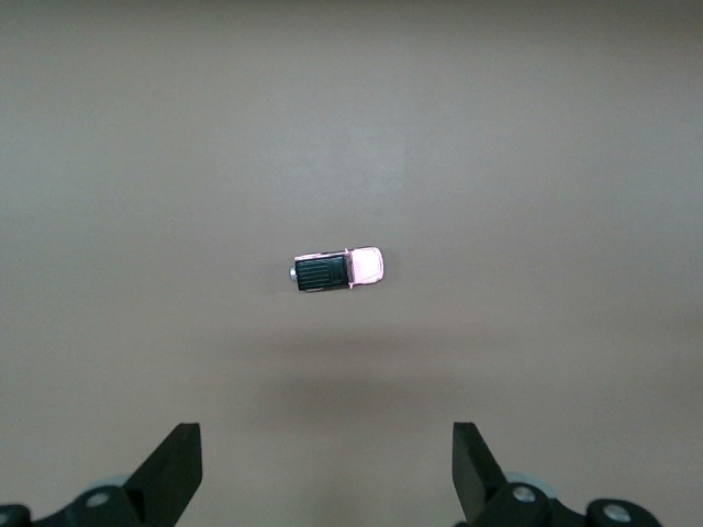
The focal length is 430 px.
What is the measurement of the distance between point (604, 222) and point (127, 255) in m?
0.711

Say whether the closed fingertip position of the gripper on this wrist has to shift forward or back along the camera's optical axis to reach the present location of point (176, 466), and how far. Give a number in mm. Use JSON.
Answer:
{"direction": "back", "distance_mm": 31}

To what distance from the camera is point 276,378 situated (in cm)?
65.3

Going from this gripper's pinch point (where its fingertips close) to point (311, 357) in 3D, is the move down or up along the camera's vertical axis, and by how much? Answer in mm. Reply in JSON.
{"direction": "down", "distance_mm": 73}

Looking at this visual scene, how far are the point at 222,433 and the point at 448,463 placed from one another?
0.356 meters

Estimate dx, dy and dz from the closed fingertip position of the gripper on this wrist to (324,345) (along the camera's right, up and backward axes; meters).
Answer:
(-0.036, -0.055, -0.482)

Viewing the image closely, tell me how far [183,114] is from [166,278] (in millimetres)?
244

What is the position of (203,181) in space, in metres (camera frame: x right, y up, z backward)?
(-0.223, 0.128, -0.627)

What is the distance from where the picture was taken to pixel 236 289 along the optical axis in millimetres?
642

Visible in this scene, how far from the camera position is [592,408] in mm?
645

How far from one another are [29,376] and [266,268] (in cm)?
41.6

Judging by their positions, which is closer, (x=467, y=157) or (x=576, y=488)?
(x=467, y=157)

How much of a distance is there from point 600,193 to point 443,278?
258 millimetres

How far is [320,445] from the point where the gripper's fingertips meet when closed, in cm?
54.2

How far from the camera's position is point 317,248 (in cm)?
63.3

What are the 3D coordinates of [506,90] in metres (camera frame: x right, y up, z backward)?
(0.217, 0.254, -0.605)

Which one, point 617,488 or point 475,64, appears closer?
point 475,64

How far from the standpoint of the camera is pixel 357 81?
60.9cm

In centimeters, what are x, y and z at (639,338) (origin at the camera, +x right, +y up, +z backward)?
(42.7, -10.6, -63.3)

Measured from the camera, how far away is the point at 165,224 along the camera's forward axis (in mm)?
635

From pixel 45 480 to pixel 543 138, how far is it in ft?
3.060

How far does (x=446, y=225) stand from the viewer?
24.61 inches

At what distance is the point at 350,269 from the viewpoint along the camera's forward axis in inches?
23.62

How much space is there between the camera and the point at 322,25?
603mm
